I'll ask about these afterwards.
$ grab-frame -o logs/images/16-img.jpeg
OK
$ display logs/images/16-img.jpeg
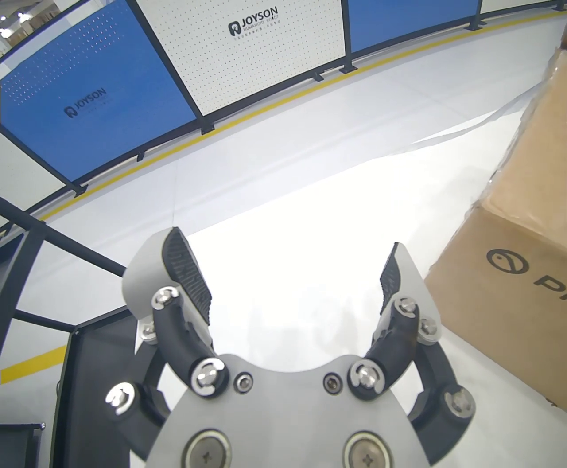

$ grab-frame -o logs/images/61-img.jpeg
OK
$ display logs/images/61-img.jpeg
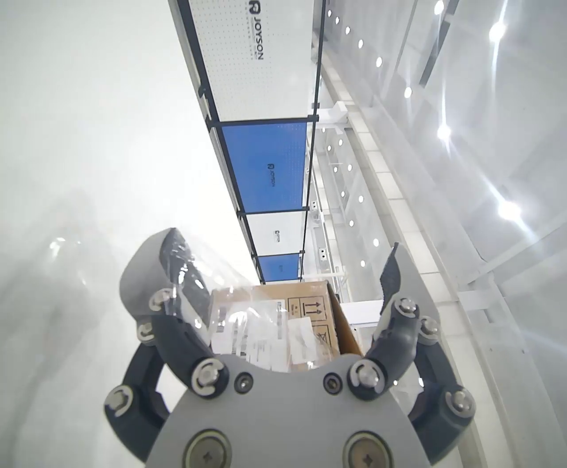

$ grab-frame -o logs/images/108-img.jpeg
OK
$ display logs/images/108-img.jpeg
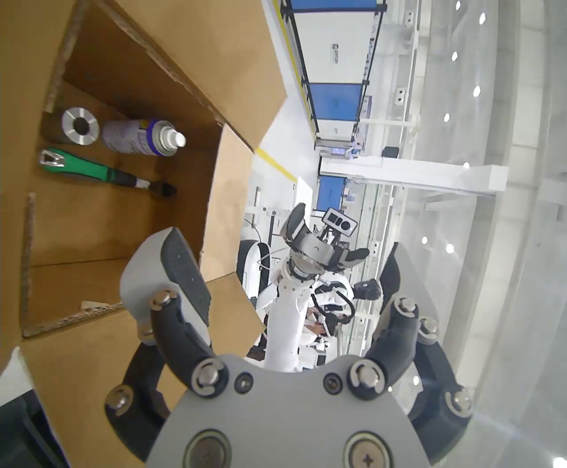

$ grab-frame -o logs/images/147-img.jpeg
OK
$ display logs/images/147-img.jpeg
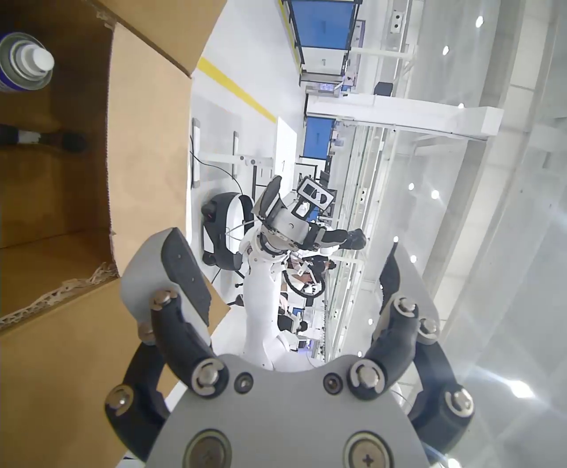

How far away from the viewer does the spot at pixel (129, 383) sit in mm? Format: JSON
{"value_mm": 72}
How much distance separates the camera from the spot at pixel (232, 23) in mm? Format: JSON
{"value_mm": 1807}
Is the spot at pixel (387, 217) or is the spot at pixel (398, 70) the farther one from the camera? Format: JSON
{"value": "spot at pixel (387, 217)"}
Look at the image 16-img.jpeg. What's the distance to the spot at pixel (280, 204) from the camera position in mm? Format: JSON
{"value_mm": 356}
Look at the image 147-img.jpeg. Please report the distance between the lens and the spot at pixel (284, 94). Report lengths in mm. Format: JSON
{"value_mm": 3924}
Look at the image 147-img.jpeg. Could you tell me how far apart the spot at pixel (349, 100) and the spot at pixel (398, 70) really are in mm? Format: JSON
{"value_mm": 1388}
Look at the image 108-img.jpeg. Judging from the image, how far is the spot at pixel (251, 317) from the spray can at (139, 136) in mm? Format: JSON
{"value_mm": 319}
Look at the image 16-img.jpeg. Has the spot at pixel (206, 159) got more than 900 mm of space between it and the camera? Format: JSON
{"value": true}
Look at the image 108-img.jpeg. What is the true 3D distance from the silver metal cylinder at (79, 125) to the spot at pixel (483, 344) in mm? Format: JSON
{"value_mm": 6776}
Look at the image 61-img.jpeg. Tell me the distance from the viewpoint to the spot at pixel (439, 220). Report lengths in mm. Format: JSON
{"value_mm": 5002}
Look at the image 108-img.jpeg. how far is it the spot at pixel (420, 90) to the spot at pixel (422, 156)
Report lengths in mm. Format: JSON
{"value_mm": 1672}
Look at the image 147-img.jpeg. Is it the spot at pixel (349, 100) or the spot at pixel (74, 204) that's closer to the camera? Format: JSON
{"value": "spot at pixel (74, 204)"}
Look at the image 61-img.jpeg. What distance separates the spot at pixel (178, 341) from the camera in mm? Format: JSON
{"value_mm": 68}
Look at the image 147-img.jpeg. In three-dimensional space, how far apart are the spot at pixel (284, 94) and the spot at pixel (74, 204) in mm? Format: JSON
{"value_mm": 4475}
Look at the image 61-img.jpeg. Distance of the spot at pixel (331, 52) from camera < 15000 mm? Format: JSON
{"value": true}
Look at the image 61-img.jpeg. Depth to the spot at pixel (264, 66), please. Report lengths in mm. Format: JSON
{"value_mm": 1823}
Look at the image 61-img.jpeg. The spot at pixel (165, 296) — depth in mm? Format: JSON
{"value_mm": 81}
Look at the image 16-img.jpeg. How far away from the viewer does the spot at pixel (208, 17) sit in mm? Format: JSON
{"value_mm": 1444}
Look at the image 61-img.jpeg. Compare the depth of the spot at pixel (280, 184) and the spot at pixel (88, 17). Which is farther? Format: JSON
{"value": "spot at pixel (280, 184)"}
